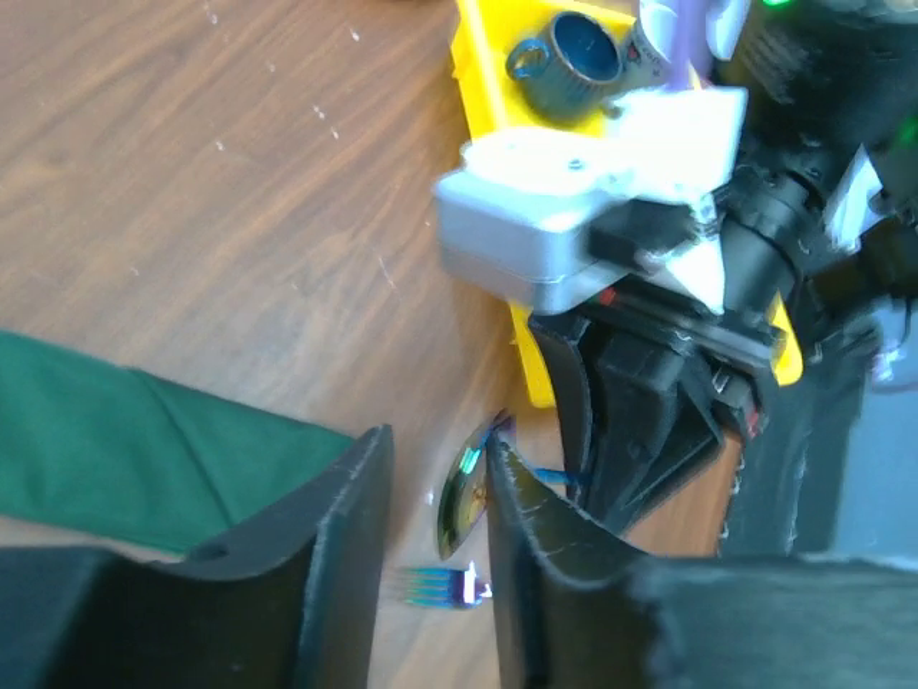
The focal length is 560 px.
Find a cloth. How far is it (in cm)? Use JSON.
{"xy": [138, 458], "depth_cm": 29.1}
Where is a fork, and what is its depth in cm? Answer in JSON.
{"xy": [428, 587], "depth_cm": 34.7}
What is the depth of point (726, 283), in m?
0.18
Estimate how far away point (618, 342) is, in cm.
16.8
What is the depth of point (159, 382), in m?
0.31
